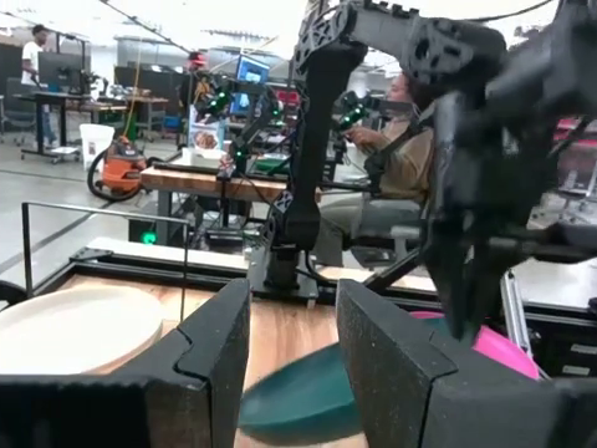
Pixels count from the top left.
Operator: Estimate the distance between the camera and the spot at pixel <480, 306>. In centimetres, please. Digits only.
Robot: 31.8
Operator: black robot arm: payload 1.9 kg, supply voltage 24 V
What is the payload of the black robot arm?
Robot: The black robot arm's payload is 1.9 kg.
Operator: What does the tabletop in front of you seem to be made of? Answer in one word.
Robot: Wood
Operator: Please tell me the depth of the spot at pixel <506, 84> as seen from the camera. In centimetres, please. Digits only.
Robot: 30.5
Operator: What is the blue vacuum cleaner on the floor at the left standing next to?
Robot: The vacuum cleaner is orange and black rather than blue, and it stands next to a white bin.
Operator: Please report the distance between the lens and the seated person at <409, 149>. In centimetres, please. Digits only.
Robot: 209.6
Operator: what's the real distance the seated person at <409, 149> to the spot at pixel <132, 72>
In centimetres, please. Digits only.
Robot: 387.6
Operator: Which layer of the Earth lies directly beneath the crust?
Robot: The mantle
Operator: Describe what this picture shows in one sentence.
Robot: A robot's black gripper fingers reach over a table with a cream, a dark green and a pink item on it, with black robot arms nearby and people working in a large lab or office behind.
